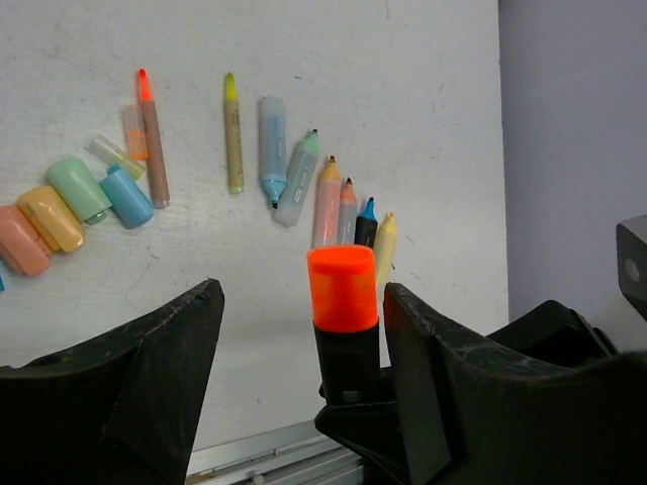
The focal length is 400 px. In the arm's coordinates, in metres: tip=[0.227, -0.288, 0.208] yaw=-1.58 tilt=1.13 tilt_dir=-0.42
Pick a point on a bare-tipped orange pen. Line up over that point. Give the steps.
Bare-tipped orange pen: pixel (160, 196)
Going straight down, the gripper lands at: (143, 287)
Error right in the image ≈ 0.007 m
Error up in the image ≈ 0.069 m
Image right, in the arm's axes = (cos(yaw), sin(yaw)) = (cos(-1.58), sin(-1.58)) = (-0.009, -1.000)
Image up, in the arm's axes = (-sin(yaw), cos(yaw)) = (1.000, -0.009)
Move = error right * image right + error up * image up = 0.007 * (-0.009, -1.000) + 0.069 * (1.000, -0.009) = (0.069, -0.008) m
Goal = tip + move = (0.227, -0.288) + (0.069, -0.008) = (0.296, -0.296) m
Distance to move = sqrt(0.069^2 + (-0.008)^2) = 0.069 m
Already lined up (within 0.02 m)? 0.069 >= 0.02, so no
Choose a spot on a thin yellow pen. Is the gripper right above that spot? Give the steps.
Thin yellow pen: pixel (233, 115)
Going straight down, the gripper lands at: (143, 287)
Error right in the image ≈ 0.064 m
Error up in the image ≈ 0.147 m
Image right, in the arm's axes = (cos(yaw), sin(yaw)) = (cos(-1.58), sin(-1.58)) = (-0.009, -1.000)
Image up, in the arm's axes = (-sin(yaw), cos(yaw)) = (1.000, -0.009)
Move = error right * image right + error up * image up = 0.064 * (-0.009, -1.000) + 0.147 * (1.000, -0.009) = (0.146, -0.065) m
Goal = tip + move = (0.227, -0.288) + (0.146, -0.065) = (0.373, -0.353) m
Distance to move = sqrt(0.146^2 + (-0.065)^2) = 0.160 m
Lined up (within 0.02 m)? 0.160 >= 0.02, so no
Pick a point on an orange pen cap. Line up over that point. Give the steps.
Orange pen cap: pixel (25, 252)
Going straight down, the gripper lands at: (143, 287)
Error right in the image ≈ -0.075 m
Error up in the image ≈ 0.022 m
Image right, in the arm's axes = (cos(yaw), sin(yaw)) = (cos(-1.58), sin(-1.58)) = (-0.009, -1.000)
Image up, in the arm's axes = (-sin(yaw), cos(yaw)) = (1.000, -0.009)
Move = error right * image right + error up * image up = -0.075 * (-0.009, -1.000) + 0.022 * (1.000, -0.009) = (0.023, 0.075) m
Goal = tip + move = (0.227, -0.288) + (0.023, 0.075) = (0.250, -0.213) m
Distance to move = sqrt(0.023^2 + 0.075^2) = 0.078 m
Already lined up (within 0.02 m)? 0.078 >= 0.02, so no
